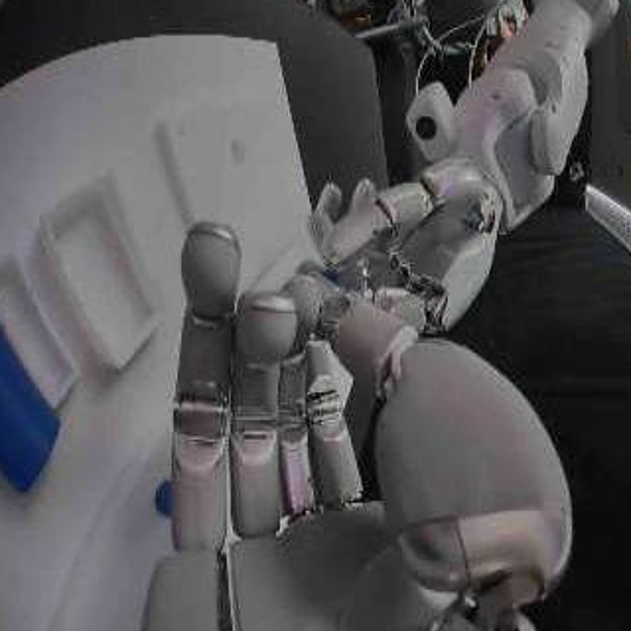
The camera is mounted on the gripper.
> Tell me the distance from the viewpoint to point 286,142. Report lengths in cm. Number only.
25.7
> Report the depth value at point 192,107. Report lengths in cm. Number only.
15.6
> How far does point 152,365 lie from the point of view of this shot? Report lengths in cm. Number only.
14.4
